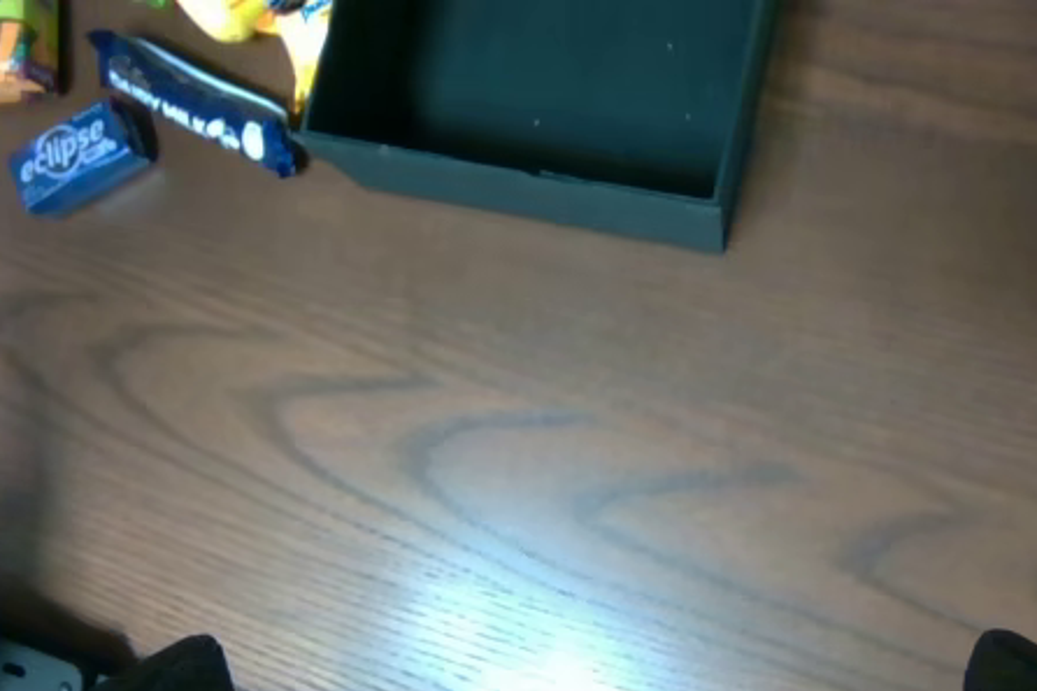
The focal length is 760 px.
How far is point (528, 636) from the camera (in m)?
0.398
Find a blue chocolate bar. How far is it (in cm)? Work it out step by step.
Pixel: (89, 152)
Endpoints: (19, 194), (140, 126)
Size in the image = sqrt((140 - 19)^2 + (194 - 126)^2) = 139 px
True size ≈ 8.2 cm
Depth = focal length * true size / size in the image = 760 * 8.2 / 139 = 44.8 cm
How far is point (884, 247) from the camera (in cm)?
37.3
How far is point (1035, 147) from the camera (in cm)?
36.2
